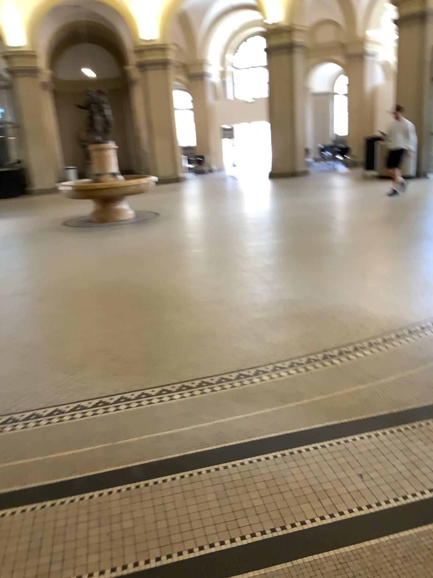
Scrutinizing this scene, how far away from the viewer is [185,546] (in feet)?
5.85

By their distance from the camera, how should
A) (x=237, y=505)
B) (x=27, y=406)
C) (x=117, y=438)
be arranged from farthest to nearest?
1. (x=27, y=406)
2. (x=117, y=438)
3. (x=237, y=505)

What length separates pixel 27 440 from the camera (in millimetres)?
2525

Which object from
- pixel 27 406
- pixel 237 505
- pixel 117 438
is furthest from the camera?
pixel 27 406

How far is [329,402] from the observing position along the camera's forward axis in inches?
105

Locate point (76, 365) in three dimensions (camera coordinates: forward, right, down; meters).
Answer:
(3.38, -0.98, 0.55)

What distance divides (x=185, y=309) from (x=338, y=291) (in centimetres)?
142

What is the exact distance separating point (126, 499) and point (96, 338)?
75.1 inches

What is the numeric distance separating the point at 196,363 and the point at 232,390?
1.53 ft

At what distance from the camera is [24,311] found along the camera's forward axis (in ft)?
14.8

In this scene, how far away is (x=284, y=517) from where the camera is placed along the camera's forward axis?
1884 mm

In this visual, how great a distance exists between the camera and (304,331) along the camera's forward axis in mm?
3637

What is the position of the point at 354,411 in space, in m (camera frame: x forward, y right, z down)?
(2.57, 0.73, 0.66)

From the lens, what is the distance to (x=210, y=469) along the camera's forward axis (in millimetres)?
2205

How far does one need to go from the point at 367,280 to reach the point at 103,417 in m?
2.97

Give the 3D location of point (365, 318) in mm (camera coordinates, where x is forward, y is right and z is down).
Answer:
(3785, 1159, 243)

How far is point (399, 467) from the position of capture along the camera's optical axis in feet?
6.93

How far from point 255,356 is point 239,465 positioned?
114cm

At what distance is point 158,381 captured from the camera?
306 centimetres

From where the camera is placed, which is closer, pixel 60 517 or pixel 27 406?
pixel 60 517

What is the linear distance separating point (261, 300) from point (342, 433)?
82.5 inches
